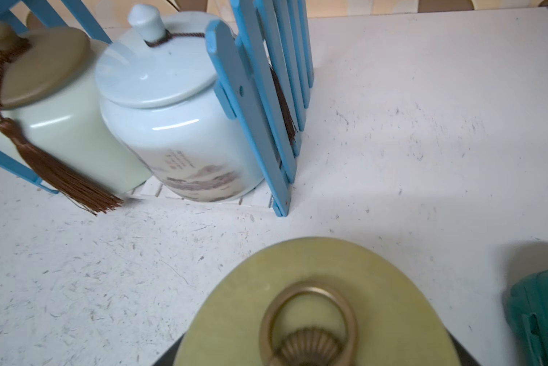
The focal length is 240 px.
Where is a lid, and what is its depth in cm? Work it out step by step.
Pixel: (144, 76)
Edge pixels: (151, 107), (163, 17)
Size in pixels = √((163 − 151)² + (107 − 17)²) = 91 px
Real size ≈ 5.9 cm
Depth = focal length × real size ÷ size in pixels = 240 × 5.9 ÷ 91 = 15.6 cm
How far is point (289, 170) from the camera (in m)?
0.254
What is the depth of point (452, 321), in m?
0.201
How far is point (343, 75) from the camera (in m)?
0.352
